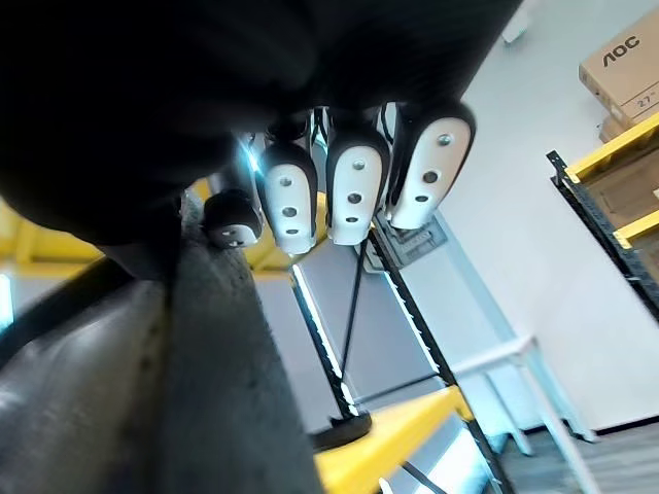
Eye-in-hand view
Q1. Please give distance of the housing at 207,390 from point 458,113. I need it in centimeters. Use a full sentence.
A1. The real-world distance between the housing at 207,390 and point 458,113 is approximately 9.0 centimeters.

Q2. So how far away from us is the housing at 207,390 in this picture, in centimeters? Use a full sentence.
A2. In this image, the depth of the housing at 207,390 is roughly 7.4 centimeters.

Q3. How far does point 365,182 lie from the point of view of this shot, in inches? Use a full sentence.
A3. The range from the camera to point 365,182 is 4.0 inches.

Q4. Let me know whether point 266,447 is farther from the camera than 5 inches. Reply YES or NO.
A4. NO

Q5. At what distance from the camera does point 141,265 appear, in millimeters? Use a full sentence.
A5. From the viewpoint of this photo, point 141,265 is 83 millimeters away.

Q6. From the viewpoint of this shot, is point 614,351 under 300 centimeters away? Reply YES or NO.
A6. YES

